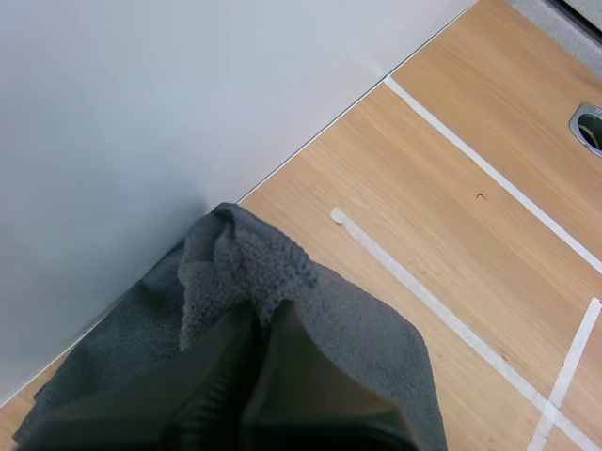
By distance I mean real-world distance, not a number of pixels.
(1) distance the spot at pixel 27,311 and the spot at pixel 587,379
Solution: 414 millimeters.
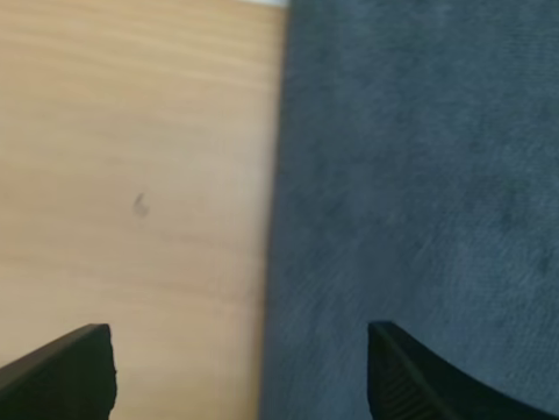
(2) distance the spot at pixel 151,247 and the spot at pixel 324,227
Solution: 72 millimeters.
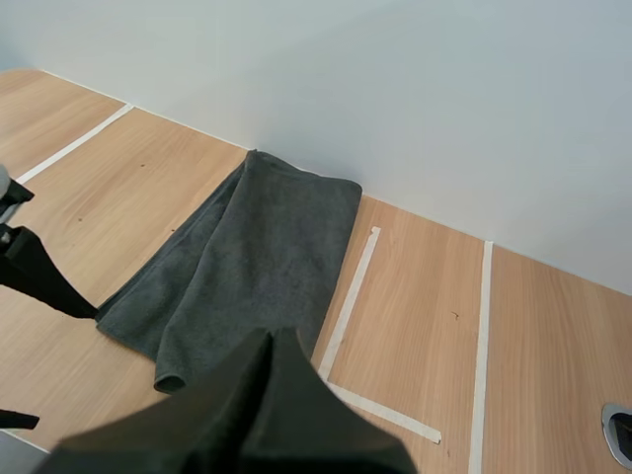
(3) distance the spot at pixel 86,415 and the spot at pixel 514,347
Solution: 455 millimeters.
